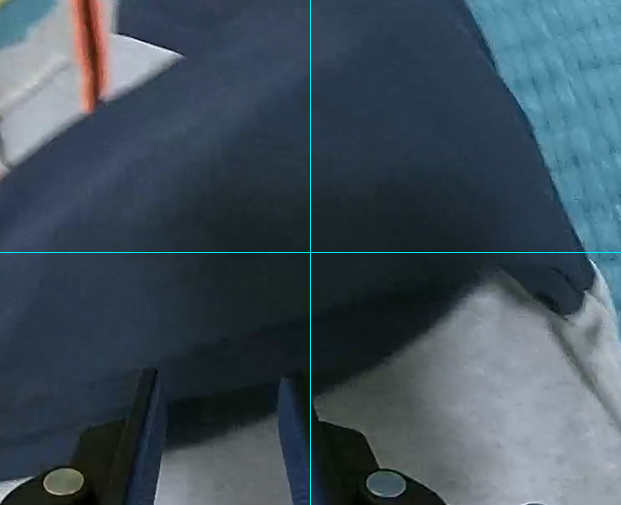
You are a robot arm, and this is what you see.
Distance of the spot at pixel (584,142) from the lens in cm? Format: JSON {"answer_cm": 17.2}
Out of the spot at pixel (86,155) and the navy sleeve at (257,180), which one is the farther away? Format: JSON {"answer": "spot at pixel (86,155)"}
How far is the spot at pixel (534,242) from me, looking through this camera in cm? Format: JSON {"answer_cm": 15.4}
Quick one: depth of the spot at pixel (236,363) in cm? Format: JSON {"answer_cm": 18.1}
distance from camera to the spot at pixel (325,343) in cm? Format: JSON {"answer_cm": 17.6}
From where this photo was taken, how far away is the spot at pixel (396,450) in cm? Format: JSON {"answer_cm": 16.8}
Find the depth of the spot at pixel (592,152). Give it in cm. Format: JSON {"answer_cm": 17.0}
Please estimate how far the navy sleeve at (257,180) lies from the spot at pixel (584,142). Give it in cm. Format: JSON {"answer_cm": 12.4}
